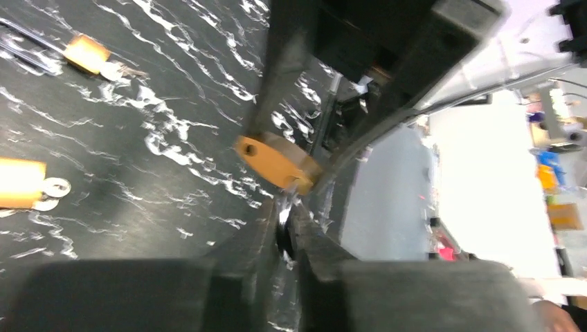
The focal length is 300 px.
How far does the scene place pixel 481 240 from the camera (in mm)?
2165

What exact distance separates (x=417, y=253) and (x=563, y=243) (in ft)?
6.501

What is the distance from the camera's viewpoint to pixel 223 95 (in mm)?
394

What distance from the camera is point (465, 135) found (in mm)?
2747

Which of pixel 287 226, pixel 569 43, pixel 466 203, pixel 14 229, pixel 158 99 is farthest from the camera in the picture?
pixel 466 203

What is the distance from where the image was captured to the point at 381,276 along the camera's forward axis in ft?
0.107

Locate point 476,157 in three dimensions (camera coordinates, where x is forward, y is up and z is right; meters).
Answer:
(2.556, 0.099, 1.623)

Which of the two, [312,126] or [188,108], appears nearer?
[188,108]

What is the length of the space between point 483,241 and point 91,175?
2522 millimetres

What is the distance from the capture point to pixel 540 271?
185.8 cm

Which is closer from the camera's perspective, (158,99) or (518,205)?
(158,99)

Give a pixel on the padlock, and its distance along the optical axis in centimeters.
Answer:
[276,160], 17.2 centimeters

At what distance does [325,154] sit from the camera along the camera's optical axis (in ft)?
1.741

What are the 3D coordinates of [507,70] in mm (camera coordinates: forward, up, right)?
(399, 132, 296)

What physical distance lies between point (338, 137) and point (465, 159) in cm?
251.2

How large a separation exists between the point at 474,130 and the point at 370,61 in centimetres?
304.1

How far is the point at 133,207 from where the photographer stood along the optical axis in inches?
11.28

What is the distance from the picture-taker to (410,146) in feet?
2.799
